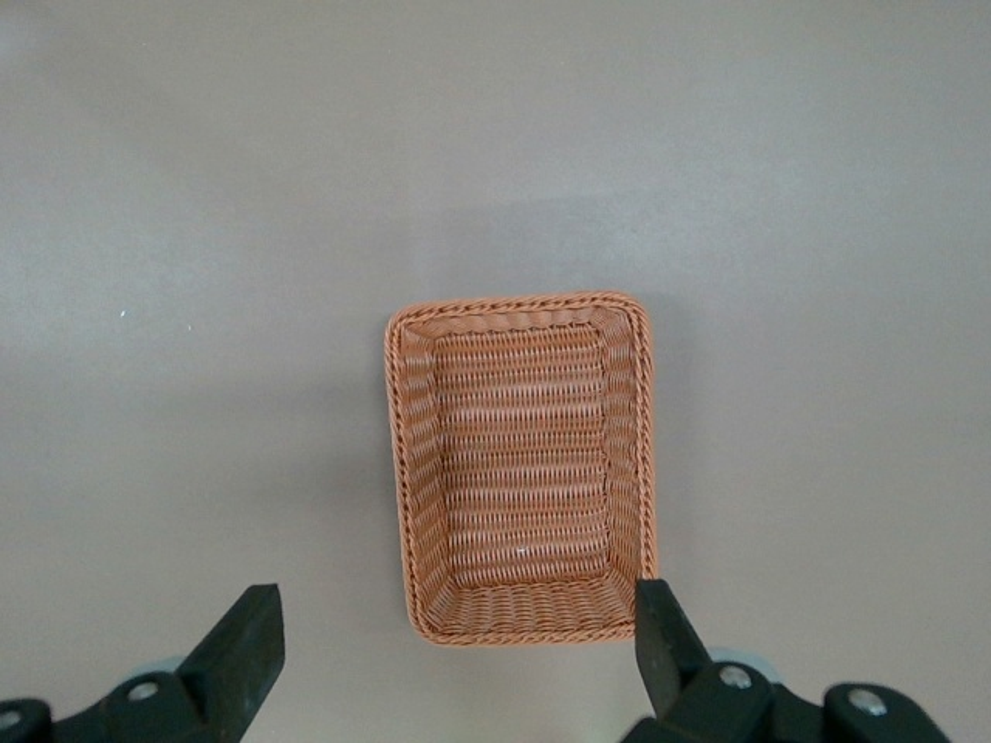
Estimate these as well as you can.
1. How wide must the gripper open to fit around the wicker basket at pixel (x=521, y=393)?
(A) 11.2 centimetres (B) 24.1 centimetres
(B) 24.1 centimetres
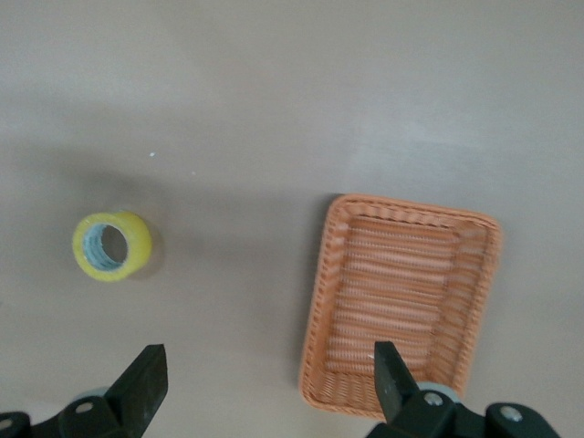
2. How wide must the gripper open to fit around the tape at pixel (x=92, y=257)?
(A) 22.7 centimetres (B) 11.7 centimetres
(B) 11.7 centimetres
